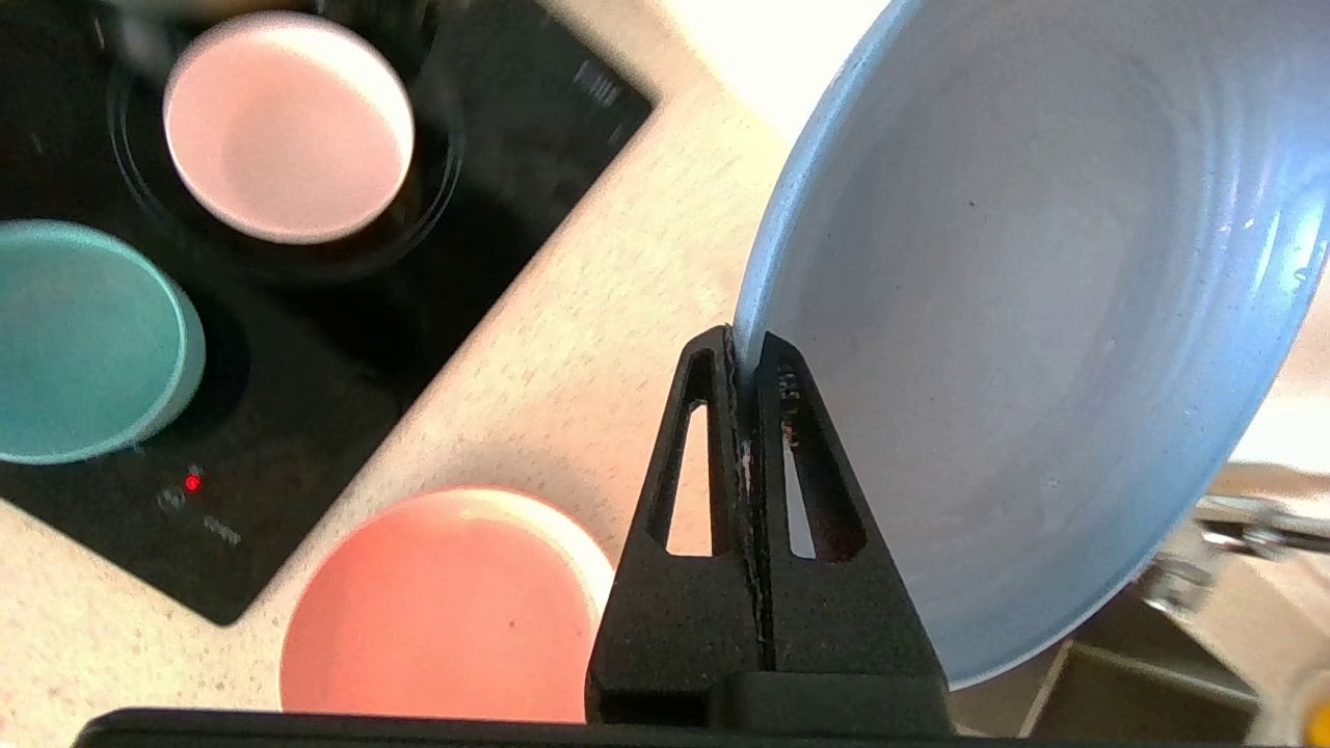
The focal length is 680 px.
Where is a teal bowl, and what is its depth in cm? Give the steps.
Position in the image: (88, 343)
Edge pixels: (103, 233), (103, 455)
Span in the image = 455 - 233 = 222 px
Real span ≈ 12.1 cm
Depth = focal length × real span / span in the image = 680 × 12.1 / 222 = 37.1 cm
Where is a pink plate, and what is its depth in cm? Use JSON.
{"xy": [447, 608], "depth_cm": 42.1}
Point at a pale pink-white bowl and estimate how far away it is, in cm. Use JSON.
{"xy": [289, 125], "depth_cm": 40.3}
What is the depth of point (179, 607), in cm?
39.5
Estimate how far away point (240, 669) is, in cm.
40.1
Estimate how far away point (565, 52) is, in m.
0.496
